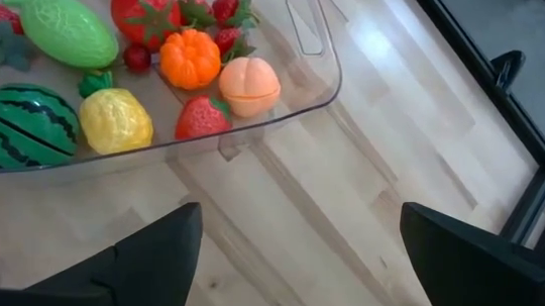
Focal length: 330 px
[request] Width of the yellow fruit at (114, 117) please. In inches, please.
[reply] 1.8
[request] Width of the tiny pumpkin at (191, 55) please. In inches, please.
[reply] 1.9
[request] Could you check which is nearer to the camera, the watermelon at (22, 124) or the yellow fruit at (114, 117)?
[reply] watermelon
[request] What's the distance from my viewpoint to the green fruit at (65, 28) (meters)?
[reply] 0.242
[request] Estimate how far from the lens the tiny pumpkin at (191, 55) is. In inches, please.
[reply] 10.8
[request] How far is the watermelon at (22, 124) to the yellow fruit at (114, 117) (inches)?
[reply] 2.1
